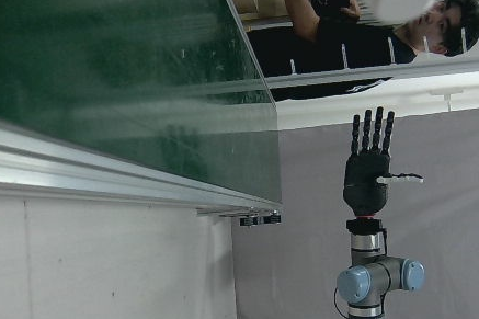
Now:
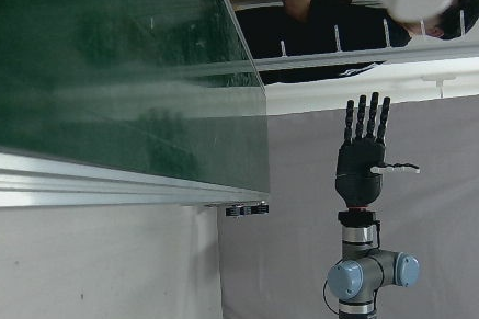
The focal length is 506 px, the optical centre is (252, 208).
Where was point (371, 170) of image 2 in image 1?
[376, 180]
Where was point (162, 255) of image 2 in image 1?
[181, 262]
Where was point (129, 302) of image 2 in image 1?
[153, 302]
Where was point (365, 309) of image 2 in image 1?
[373, 312]
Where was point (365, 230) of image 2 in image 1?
[372, 238]
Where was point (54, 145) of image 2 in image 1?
[124, 149]
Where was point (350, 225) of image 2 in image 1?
[358, 233]
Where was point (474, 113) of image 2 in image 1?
[476, 125]
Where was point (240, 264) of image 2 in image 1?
[253, 273]
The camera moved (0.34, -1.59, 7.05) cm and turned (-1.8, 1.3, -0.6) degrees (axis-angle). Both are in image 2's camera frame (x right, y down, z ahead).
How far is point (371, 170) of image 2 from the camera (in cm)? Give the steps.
In image 1: (376, 180)
Lens distortion: small
Without the rotation = (376, 180) rotated by (1.8, -1.3, 0.6) degrees = (365, 165)
Parallax in x = 365 - 371 = -6 px, too small to triangulate
Estimated depth ≈ 119.5 cm
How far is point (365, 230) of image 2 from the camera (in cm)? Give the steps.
In image 1: (372, 238)
Lens distortion: small
Without the rotation = (372, 238) rotated by (1.8, -1.3, 0.6) degrees = (360, 223)
Parallax in y = 223 - 230 = -7 px, too small to triangulate
Estimated depth ≈ 119.7 cm
